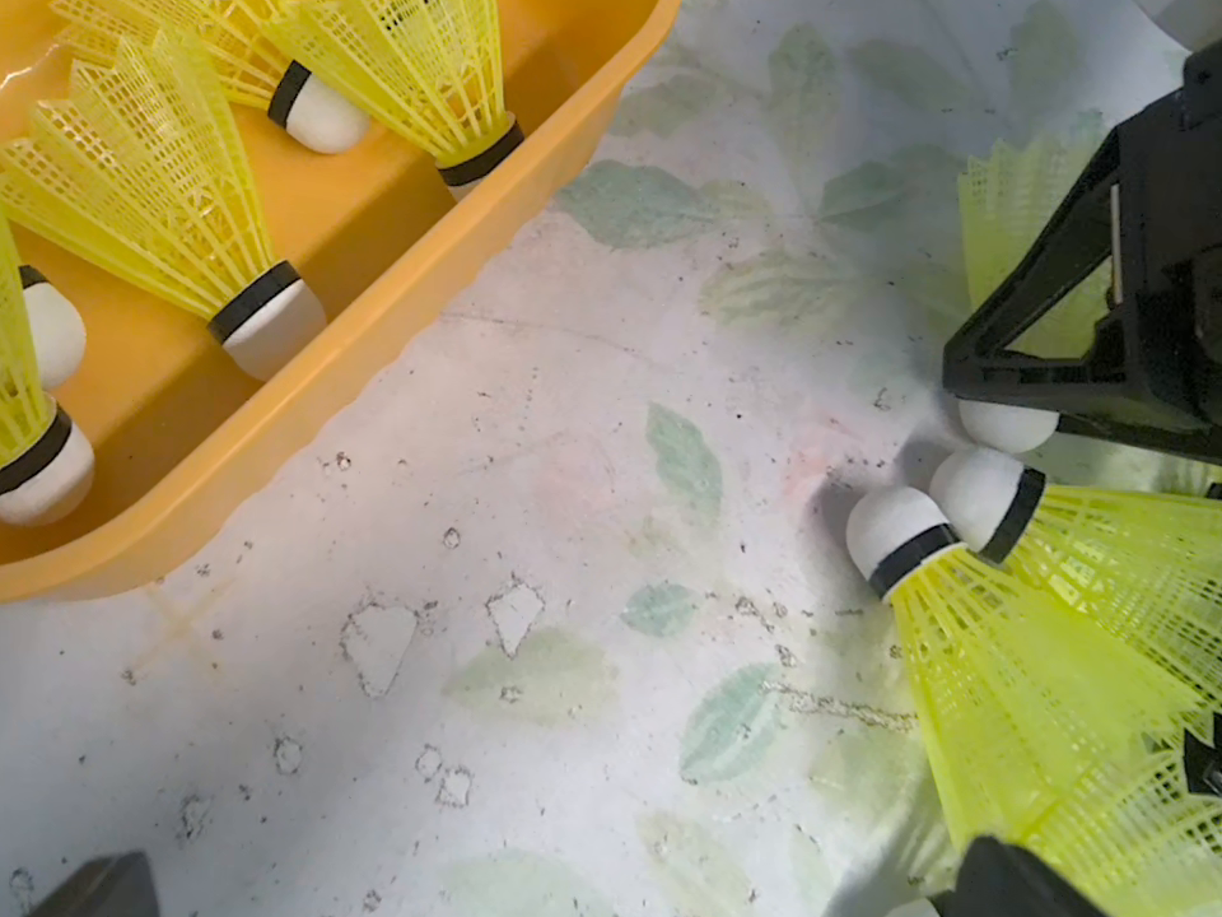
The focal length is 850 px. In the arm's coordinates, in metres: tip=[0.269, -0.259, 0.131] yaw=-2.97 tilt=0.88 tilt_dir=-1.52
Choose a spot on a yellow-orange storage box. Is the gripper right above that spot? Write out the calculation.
Yellow-orange storage box: at (101, 568)
Where the gripper would land: (479, 813)
Gap right in the image ≈ -0.075 m
Gap up in the image ≈ 0.041 m
Image right, in the arm's axes = (cos(yaw), sin(yaw)) = (cos(-2.97), sin(-2.97)) = (-0.985, -0.171)
Image up, in the arm's axes = (-sin(yaw), cos(yaw)) = (0.171, -0.985)
Move = gap right · image right + gap up · image up = -0.075 · (-0.985, -0.171) + 0.041 · (0.171, -0.985) = (0.081, -0.028) m
Goal = tip + move = (0.269, -0.259) + (0.081, -0.028) = (0.350, -0.287) m
Distance to move = √(0.081² + (-0.028)²) = 0.086 m
Lined up (within 0.02 m)? 0.086 ≥ 0.02, so no
